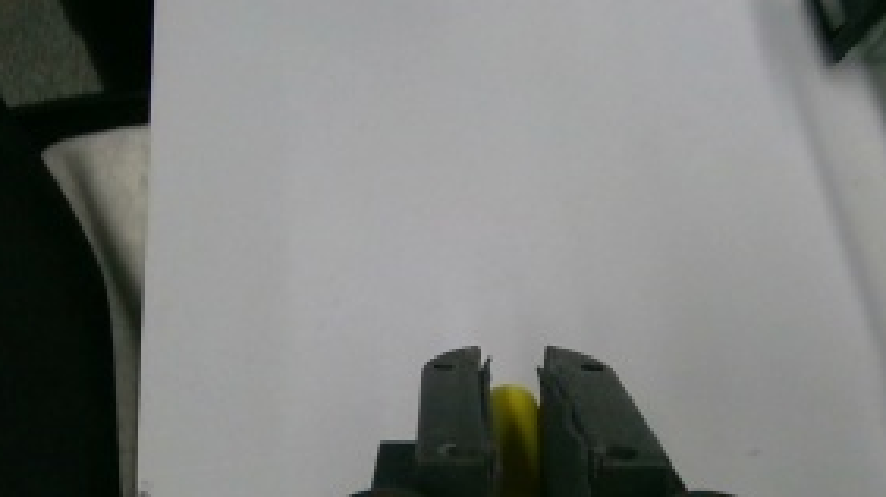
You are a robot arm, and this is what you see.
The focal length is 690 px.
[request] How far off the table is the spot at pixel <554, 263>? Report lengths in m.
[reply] 0.000 meters
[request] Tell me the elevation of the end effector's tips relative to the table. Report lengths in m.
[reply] 0.037 meters
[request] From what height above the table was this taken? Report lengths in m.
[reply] 0.146 meters
